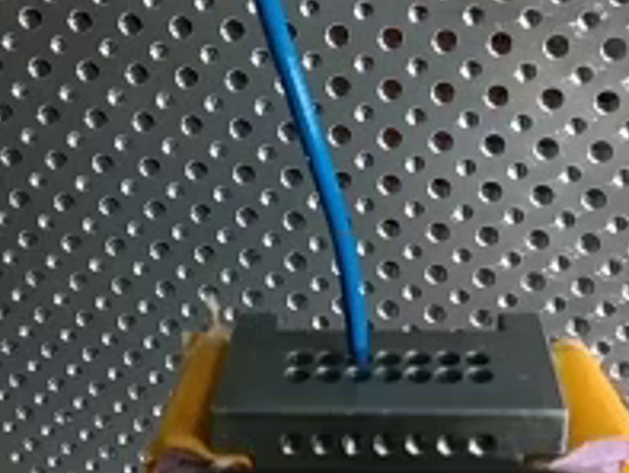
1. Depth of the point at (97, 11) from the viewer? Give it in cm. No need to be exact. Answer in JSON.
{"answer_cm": 37}
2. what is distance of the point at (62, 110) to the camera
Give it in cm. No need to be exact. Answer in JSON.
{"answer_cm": 40}
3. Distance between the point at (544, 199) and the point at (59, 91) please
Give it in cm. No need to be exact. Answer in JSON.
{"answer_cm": 20}
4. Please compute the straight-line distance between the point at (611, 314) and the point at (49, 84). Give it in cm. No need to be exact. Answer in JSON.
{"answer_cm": 25}
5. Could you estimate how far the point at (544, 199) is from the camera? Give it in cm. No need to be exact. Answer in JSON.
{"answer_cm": 37}
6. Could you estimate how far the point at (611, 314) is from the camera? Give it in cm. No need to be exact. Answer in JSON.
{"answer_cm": 39}
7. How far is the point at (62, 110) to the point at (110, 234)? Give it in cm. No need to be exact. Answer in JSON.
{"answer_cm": 6}
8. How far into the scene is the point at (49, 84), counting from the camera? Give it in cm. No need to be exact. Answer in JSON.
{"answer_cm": 39}
